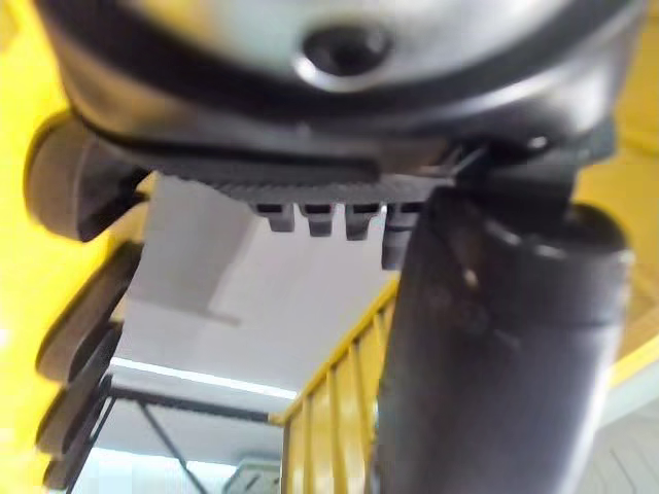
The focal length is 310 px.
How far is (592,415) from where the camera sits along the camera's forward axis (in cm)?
4.6

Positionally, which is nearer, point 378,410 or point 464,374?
point 464,374

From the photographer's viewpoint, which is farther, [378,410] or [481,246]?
[378,410]

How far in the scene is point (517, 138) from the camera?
50 millimetres

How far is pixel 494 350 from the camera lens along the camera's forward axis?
47mm

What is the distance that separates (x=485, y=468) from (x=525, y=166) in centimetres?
5.1

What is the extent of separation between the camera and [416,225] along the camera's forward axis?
63mm

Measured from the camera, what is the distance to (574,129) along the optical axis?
5.0 cm

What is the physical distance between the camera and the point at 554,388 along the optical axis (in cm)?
4.5

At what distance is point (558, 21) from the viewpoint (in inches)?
1.54

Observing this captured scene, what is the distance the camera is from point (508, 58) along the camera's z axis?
4.3 centimetres

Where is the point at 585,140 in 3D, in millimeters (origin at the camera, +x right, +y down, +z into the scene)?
(41, -21, 52)

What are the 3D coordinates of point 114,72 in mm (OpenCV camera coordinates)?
(-34, -28, 45)

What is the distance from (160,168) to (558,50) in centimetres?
6.9

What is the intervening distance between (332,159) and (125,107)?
3.3 centimetres

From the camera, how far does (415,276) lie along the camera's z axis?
6.0 centimetres

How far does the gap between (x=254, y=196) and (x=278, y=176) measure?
19 millimetres

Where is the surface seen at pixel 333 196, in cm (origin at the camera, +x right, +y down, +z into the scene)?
(-0.3, -1.7, 7.6)

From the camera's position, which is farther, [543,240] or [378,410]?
[378,410]

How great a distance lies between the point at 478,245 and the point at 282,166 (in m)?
0.037

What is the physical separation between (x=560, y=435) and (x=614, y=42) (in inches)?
2.23
